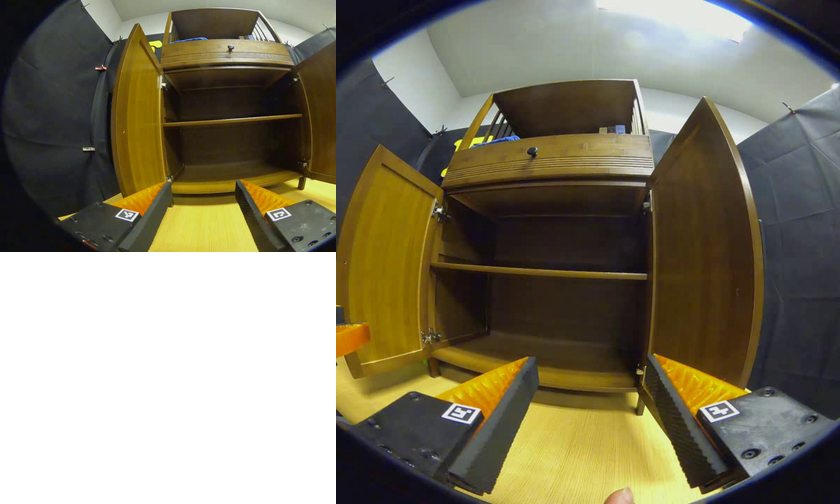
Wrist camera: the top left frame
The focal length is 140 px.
Which lies at the greater depth: the spot at (x=179, y=174) or the brown wooden shoe cabinet near (x=228, y=52)?

Farther: the spot at (x=179, y=174)

Which lies at the greater depth: the spot at (x=205, y=155) or the single shelf near (x=232, y=121)?

Farther: the spot at (x=205, y=155)

Which lies at the greater depth: the spot at (x=169, y=81) or the spot at (x=155, y=97)?

Farther: the spot at (x=169, y=81)

Which lies at the greater depth: the spot at (x=231, y=139) or the spot at (x=305, y=155)?

Farther: the spot at (x=231, y=139)

200 millimeters — is the spot at (x=282, y=194) closer than that to the camera?

no

